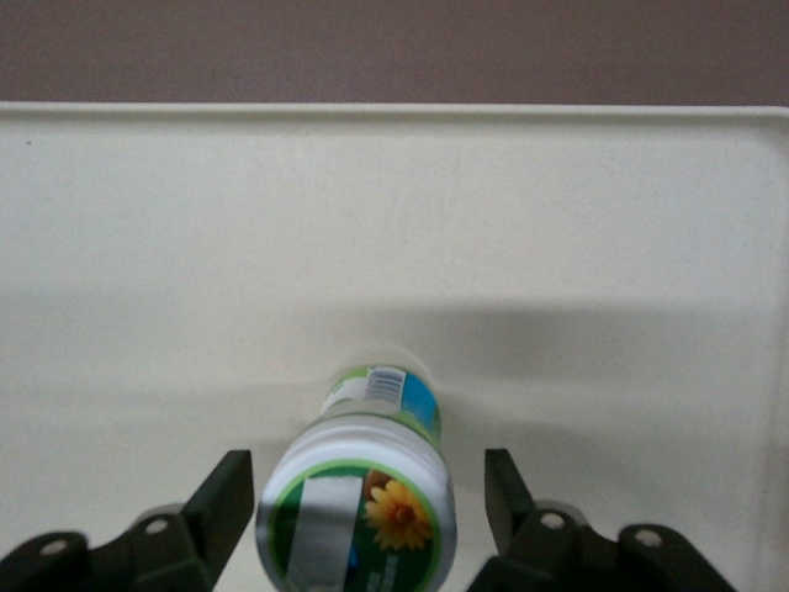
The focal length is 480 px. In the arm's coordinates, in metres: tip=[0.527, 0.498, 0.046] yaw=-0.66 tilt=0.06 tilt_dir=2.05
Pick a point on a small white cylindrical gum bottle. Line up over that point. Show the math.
Small white cylindrical gum bottle: pixel (360, 495)
Spot straight below the gripper: (370, 459)
Gap right in the image ≈ 0.002 m
Gap up in the image ≈ 0.005 m, ignoring height (the point only appears below the landing spot because of the viewpoint)
Image right, in the arm's axes = (cos(yaw), sin(yaw)) = (cos(-0.66), sin(-0.66)) = (0.790, -0.613)
Image up, in the arm's axes = (-sin(yaw), cos(yaw)) = (0.613, 0.790)
Move = gap right · image right + gap up · image up = 0.002 · (0.790, -0.613) + 0.005 · (0.613, 0.790) = (0.005, 0.003) m
Target = tip + move = (0.527, 0.498) + (0.005, 0.003) = (0.532, 0.501) m
Distance to move = √(0.005² + 0.003²) = 0.006 m
Lined up before the move (within 0.02 m)? 0.006 < 0.02, so yes
